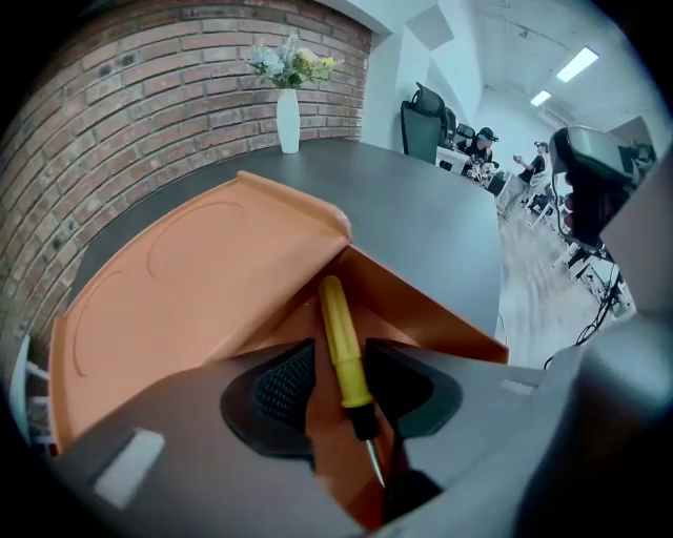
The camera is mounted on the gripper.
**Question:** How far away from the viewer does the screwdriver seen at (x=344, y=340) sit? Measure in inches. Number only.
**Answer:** 3.8

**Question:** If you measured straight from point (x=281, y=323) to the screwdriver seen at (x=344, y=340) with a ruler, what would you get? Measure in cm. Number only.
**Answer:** 4.8

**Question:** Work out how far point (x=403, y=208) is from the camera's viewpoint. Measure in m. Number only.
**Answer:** 0.255

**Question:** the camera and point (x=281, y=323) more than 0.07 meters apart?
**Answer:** Yes

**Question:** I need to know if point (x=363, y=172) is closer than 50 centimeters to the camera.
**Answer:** Yes

